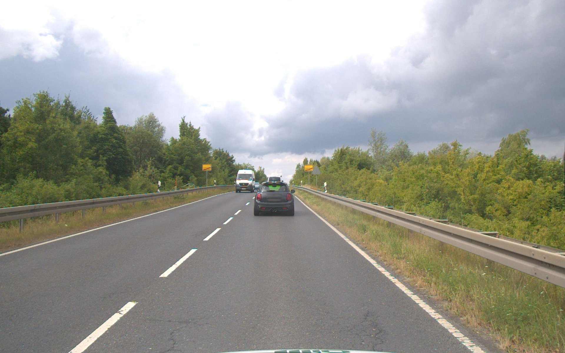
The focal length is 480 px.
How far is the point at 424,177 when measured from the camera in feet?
56.2

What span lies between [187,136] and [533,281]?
2176 inches

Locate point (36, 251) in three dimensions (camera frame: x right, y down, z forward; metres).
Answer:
(-5.20, 1.53, 9.86)

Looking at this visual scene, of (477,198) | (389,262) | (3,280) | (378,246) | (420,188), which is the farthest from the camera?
(420,188)

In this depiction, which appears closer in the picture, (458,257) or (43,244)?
(458,257)

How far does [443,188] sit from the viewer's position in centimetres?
1512

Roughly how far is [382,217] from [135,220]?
9.64m

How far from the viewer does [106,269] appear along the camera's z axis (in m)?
8.05

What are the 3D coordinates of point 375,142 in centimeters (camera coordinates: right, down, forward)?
(1029, -340, 5504)

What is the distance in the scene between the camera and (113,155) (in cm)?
3001

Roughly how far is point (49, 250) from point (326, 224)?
8.84 m

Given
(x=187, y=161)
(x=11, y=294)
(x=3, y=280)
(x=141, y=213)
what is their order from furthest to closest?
(x=187, y=161)
(x=141, y=213)
(x=3, y=280)
(x=11, y=294)

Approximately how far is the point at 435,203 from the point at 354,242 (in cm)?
380

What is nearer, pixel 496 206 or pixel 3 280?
pixel 3 280

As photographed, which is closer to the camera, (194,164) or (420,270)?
(420,270)

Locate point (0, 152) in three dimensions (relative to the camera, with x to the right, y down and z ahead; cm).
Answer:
(-1215, -85, 2015)

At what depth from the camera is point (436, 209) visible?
46.2 ft

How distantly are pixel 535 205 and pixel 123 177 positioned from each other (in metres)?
25.3

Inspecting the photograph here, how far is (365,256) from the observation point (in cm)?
940

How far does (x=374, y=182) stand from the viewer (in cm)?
2778

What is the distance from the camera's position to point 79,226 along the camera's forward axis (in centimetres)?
1426

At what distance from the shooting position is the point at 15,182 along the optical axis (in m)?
19.1

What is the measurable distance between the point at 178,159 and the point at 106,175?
31.6 m
